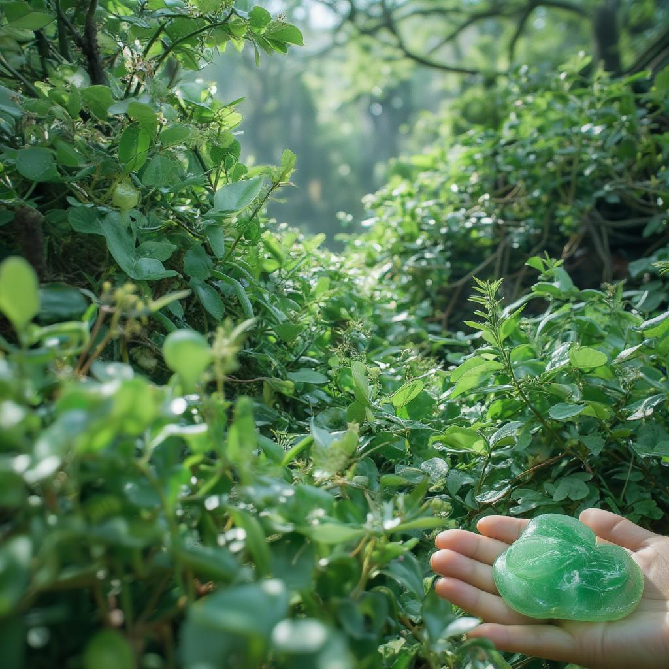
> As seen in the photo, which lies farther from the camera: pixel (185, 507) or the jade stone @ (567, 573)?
The jade stone @ (567, 573), by depth.
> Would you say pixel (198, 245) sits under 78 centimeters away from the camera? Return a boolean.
true
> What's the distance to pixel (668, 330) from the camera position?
63.1 centimeters or so.
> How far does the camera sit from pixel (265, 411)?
Its depth is about 62.7 centimeters.
